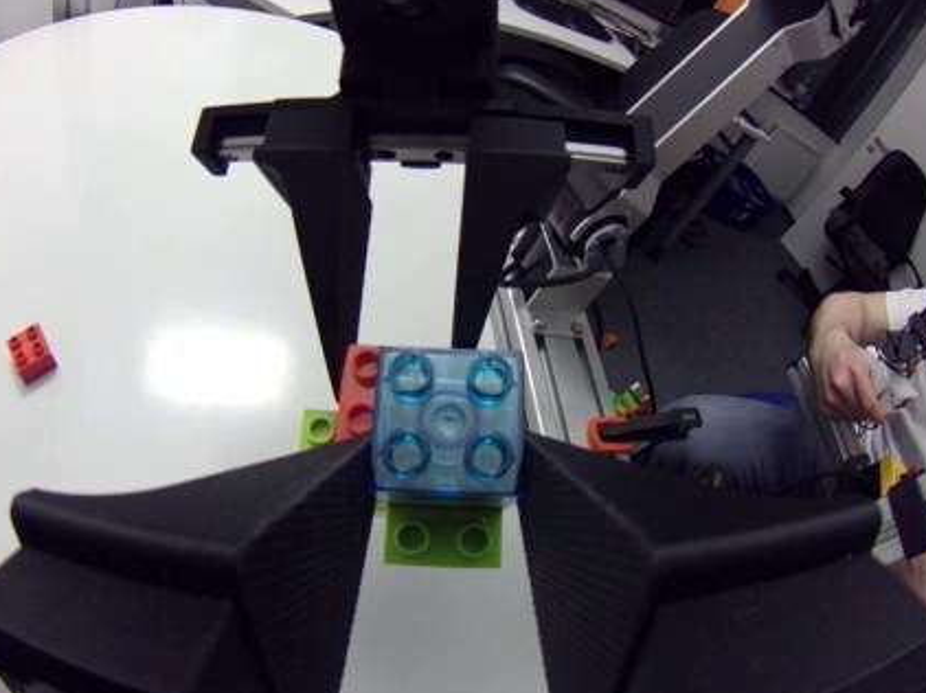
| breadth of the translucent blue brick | 30 mm. |
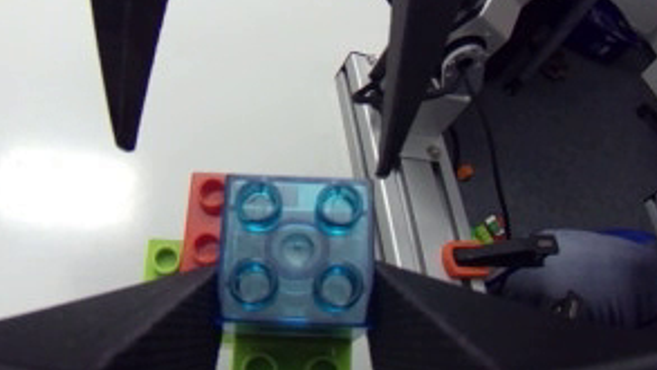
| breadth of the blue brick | 30 mm. |
